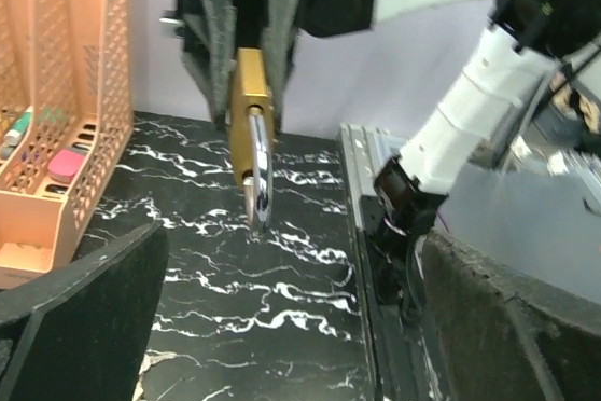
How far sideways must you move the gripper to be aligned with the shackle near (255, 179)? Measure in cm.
The sideways correction needed to align the end effector with the shackle near (255, 179) is 1.4 centimetres to the left.
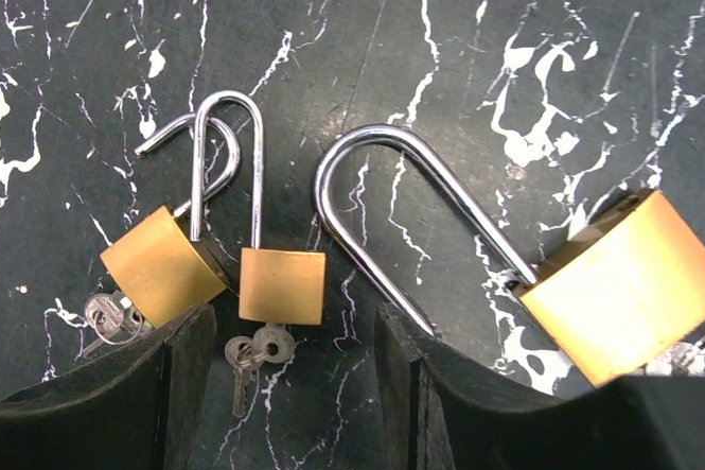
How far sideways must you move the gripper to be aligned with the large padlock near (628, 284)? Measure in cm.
The sideways correction needed to align the end effector with the large padlock near (628, 284) is 11.2 centimetres to the right.
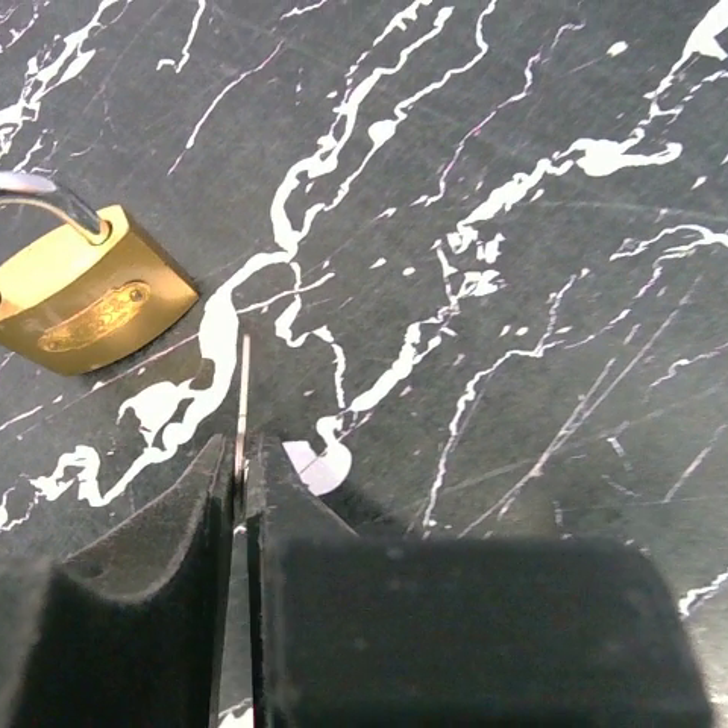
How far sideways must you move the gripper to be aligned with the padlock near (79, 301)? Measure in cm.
The sideways correction needed to align the end effector with the padlock near (79, 301) is 4.0 centimetres to the left.
